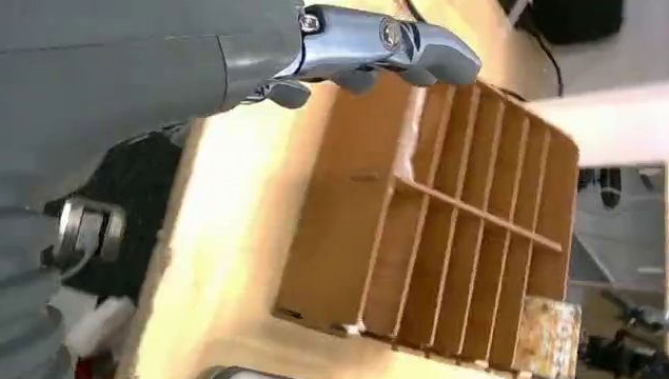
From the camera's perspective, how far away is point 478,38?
20.47 inches

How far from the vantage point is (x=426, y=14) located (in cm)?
44.3

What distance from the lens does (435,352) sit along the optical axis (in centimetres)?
29.8

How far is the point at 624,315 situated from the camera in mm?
2212

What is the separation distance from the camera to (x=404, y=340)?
0.30 m
